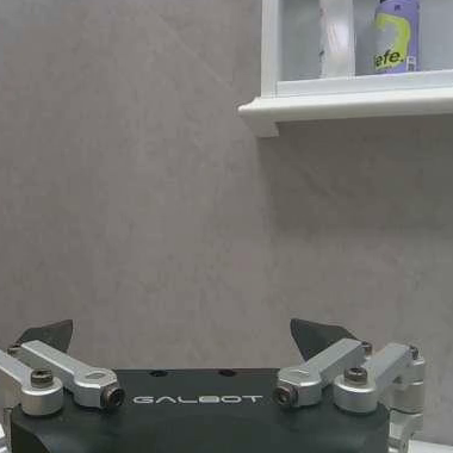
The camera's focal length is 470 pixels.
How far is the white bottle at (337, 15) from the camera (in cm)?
49.9
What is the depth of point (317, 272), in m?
0.585
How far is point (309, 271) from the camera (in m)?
0.588
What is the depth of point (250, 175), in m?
0.615
